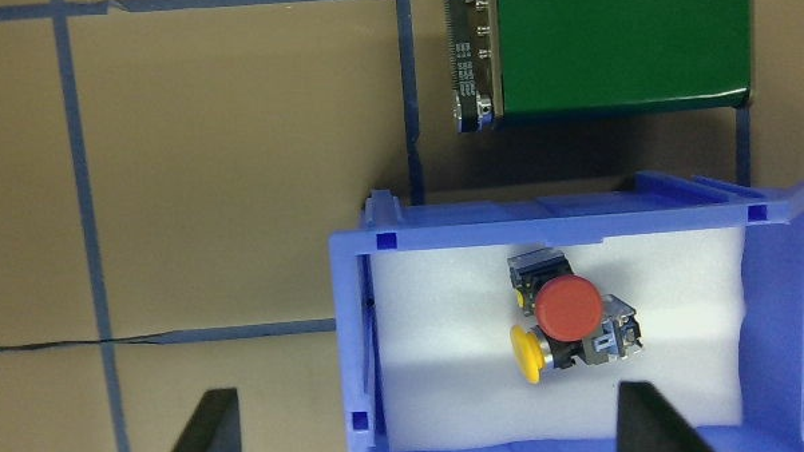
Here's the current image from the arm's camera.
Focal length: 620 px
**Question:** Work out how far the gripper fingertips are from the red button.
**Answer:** About 22 centimetres.

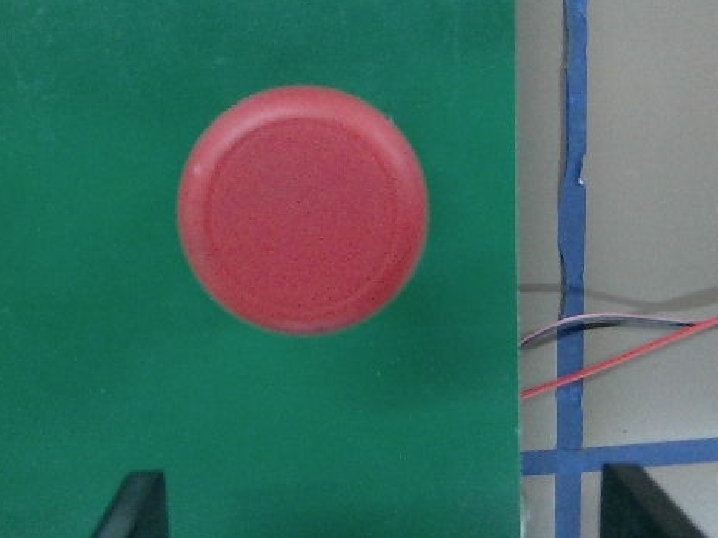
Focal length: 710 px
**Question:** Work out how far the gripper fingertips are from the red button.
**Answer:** About 7 centimetres.

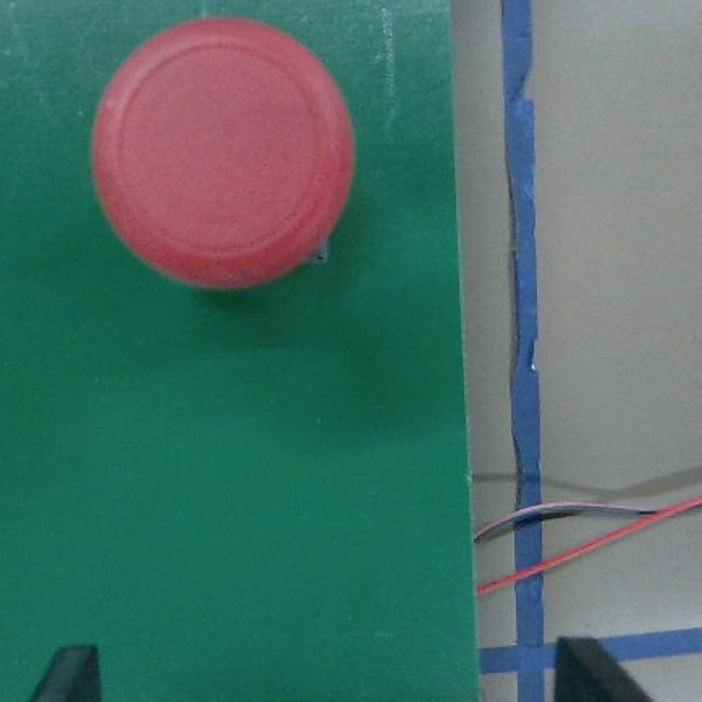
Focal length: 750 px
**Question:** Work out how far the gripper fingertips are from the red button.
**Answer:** About 11 centimetres.

